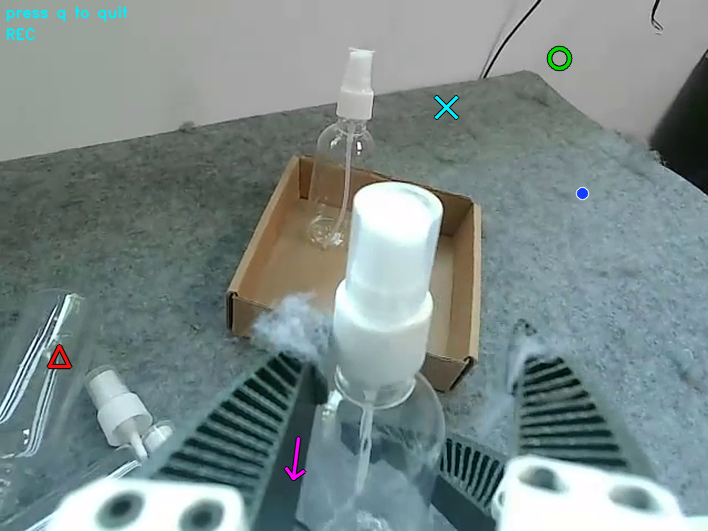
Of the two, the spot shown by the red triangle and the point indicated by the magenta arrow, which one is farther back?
spot shown by the red triangle
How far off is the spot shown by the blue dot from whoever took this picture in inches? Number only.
19.9
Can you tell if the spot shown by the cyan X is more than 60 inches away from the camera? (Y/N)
N
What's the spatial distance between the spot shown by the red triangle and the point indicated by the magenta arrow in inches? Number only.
10.2
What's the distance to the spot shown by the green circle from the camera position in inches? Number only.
26.4
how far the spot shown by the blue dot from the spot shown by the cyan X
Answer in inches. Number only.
7.3
